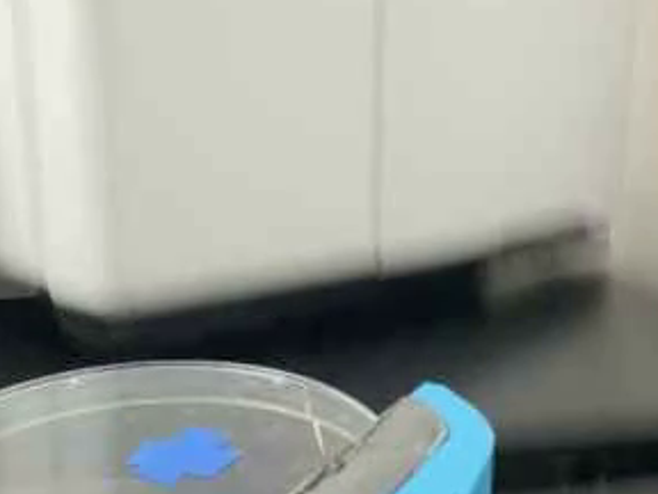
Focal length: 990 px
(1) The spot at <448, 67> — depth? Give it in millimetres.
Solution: 435 millimetres
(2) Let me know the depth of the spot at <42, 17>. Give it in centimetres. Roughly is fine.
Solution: 35 centimetres
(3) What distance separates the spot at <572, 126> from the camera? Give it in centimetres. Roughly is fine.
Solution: 50 centimetres
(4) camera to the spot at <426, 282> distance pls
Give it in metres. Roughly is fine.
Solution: 0.46 metres
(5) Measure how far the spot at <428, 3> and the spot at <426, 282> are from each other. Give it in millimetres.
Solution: 125 millimetres
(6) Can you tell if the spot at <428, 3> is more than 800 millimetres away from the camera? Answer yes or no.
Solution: No
